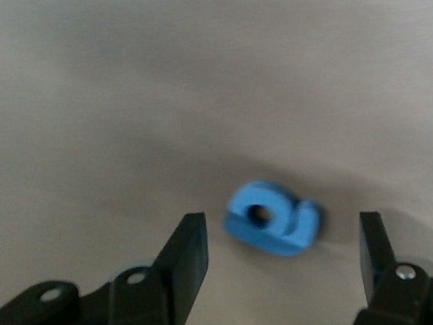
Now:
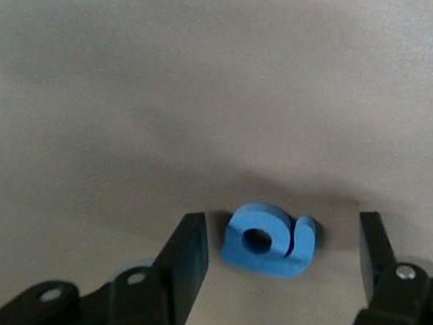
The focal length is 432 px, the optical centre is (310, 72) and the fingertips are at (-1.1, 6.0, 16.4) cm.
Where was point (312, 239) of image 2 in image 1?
[316, 221]
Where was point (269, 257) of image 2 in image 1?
[272, 234]
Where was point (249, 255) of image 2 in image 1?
[252, 229]
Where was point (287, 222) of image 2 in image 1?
[291, 202]
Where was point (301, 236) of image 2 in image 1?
[305, 218]
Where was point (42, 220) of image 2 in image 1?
[60, 207]
